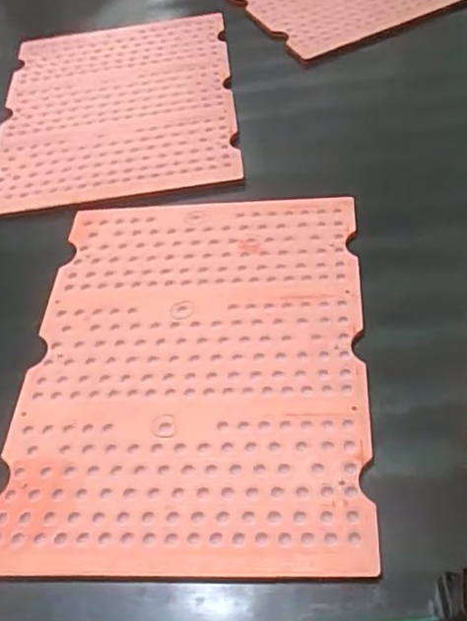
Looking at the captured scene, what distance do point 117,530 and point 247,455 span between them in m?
0.11

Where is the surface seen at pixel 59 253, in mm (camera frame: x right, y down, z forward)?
(-179, -58, 662)

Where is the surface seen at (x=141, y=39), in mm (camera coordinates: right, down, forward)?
(-130, -385, 925)

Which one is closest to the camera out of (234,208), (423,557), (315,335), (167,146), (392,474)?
(423,557)

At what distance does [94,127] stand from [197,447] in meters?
0.47

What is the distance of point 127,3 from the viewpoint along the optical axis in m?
1.19

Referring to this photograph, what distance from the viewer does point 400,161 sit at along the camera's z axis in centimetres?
69.3

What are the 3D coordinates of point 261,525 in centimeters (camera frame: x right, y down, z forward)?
(2.0, 15.6, 44.2)

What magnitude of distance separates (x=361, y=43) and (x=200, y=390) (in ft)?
1.96

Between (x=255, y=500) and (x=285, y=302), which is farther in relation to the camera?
(x=285, y=302)

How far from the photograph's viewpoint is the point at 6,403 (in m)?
0.54

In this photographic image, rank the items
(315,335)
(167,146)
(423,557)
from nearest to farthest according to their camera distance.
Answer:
1. (423,557)
2. (315,335)
3. (167,146)

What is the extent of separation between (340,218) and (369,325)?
13.3cm

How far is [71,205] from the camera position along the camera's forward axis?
711 millimetres

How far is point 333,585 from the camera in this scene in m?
0.41

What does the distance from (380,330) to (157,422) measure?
213mm

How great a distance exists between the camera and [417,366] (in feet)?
1.72

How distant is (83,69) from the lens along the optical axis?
0.89 m

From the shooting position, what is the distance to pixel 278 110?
0.81 metres

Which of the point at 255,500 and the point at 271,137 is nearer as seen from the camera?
the point at 255,500

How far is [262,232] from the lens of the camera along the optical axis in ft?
2.10

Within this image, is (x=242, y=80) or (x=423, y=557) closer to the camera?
(x=423, y=557)

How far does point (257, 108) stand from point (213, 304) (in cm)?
33.8
